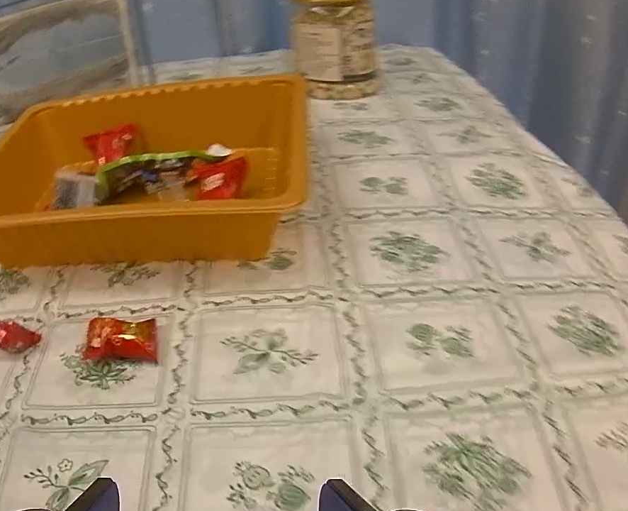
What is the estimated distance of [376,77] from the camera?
0.61 m

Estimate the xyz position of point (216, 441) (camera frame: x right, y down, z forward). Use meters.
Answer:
(-0.047, 0.091, 0.245)

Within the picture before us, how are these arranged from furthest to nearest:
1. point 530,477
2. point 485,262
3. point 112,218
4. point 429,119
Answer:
point 429,119 > point 485,262 > point 112,218 > point 530,477

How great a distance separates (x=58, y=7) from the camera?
52.4cm

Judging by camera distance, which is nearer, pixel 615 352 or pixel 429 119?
pixel 615 352

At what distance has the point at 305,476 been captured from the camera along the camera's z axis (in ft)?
0.75

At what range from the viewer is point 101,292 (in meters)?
0.34

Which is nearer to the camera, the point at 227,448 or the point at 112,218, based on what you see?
the point at 227,448

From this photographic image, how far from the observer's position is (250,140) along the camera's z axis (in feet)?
1.57

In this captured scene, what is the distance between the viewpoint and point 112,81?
0.57m

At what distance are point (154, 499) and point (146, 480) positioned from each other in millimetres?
12

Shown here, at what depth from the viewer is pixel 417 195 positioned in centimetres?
42.4

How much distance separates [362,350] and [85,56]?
0.48m

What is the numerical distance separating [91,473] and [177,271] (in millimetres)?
159

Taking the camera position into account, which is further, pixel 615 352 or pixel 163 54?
pixel 163 54

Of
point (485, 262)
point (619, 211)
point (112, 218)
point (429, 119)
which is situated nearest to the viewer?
point (112, 218)

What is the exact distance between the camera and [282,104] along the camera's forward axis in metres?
0.46

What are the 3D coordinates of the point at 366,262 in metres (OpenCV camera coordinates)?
(0.036, 0.004, 0.357)

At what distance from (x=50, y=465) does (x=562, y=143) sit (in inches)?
39.16

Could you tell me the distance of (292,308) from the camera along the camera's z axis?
0.32 m

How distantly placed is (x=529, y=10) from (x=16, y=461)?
1000mm

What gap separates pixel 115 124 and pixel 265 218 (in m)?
0.23

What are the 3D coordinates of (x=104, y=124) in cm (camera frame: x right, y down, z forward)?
(-19.1, -13.1, 46.7)
